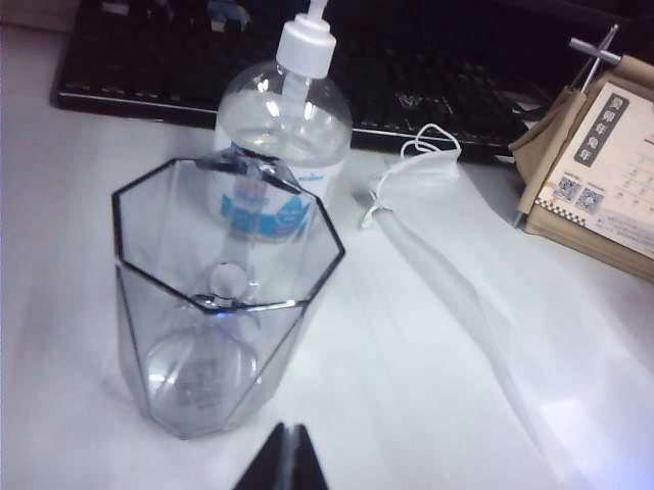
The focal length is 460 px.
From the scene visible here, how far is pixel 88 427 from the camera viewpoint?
0.198 meters

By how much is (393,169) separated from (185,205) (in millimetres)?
208

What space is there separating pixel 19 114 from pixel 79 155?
0.061m

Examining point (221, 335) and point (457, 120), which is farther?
point (457, 120)

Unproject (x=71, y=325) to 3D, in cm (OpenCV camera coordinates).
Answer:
(-13.0, 3.9, 22.9)

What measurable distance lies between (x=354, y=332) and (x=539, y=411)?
118 millimetres

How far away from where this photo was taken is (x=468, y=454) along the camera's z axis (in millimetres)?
241

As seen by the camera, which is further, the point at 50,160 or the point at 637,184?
the point at 637,184

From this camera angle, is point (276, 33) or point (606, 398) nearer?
point (606, 398)

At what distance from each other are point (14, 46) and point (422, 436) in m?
0.445

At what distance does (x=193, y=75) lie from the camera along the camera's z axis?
381mm

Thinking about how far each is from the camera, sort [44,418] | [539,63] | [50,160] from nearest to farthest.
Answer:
[44,418] → [50,160] → [539,63]

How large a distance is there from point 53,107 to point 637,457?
456 millimetres

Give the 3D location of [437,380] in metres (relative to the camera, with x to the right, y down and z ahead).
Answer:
(0.059, 0.078, 0.270)

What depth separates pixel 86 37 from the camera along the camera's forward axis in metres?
0.372

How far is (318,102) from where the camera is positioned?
0.272 m

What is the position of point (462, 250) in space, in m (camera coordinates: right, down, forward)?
(0.101, 0.003, 0.372)

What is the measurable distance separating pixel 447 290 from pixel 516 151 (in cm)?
19.6

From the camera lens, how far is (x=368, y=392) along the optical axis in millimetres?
251

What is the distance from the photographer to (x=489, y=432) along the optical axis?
0.836 feet

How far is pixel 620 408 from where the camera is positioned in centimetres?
29.6

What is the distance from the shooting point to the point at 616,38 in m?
0.611

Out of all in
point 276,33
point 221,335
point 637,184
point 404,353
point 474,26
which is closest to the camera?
point 221,335
